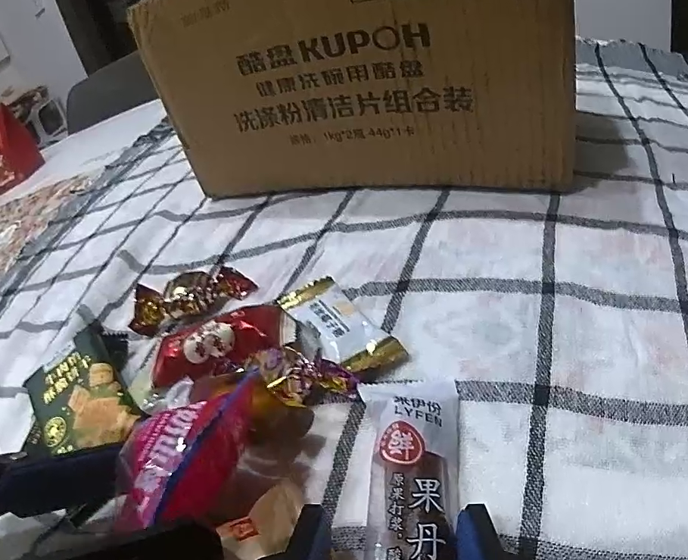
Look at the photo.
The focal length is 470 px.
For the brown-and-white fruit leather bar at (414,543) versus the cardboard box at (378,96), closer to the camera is the brown-and-white fruit leather bar.
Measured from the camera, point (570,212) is 21.1 cm away.
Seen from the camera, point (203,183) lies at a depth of 30.5 cm.
